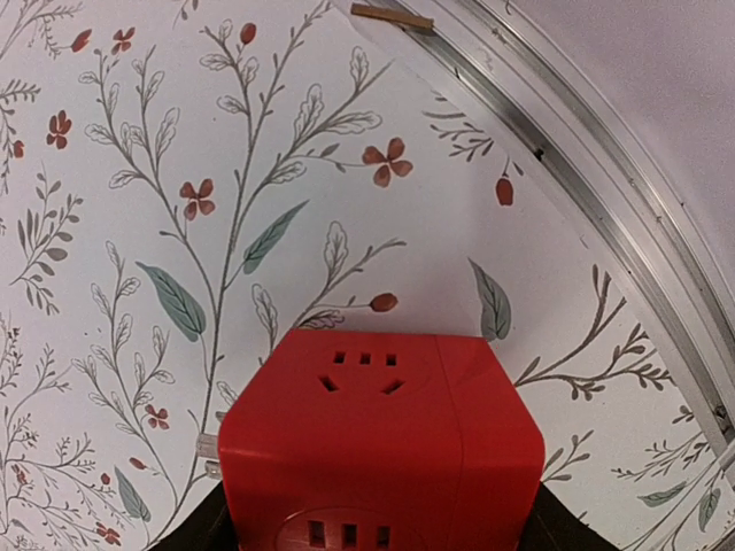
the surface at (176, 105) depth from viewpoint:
11.4 centimetres
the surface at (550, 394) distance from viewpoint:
11.9 centimetres
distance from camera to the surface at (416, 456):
6.2 centimetres
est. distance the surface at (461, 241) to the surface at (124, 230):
11.6 centimetres
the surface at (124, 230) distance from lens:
12.2 centimetres
